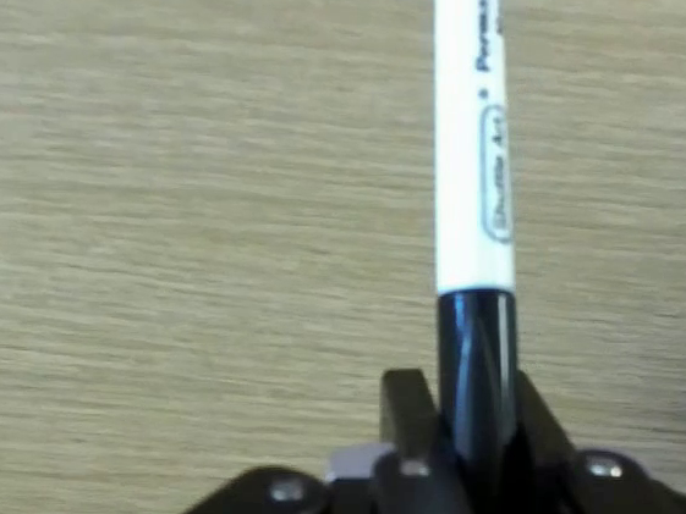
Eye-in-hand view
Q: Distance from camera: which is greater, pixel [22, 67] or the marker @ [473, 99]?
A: pixel [22, 67]
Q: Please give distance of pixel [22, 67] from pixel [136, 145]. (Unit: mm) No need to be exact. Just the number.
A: 34
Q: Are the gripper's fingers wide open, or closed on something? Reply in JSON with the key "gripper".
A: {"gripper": "closed on something"}
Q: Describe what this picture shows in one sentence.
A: A dark gripper at the bottom of the view holds a white marker by its black end, with a light wood-grain surface behind it.
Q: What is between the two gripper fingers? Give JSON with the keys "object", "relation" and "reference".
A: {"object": "marker", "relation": "between", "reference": "gripper fingers"}
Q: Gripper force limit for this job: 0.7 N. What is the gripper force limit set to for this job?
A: 0.7 N
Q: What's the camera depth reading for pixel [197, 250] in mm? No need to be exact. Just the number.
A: 244
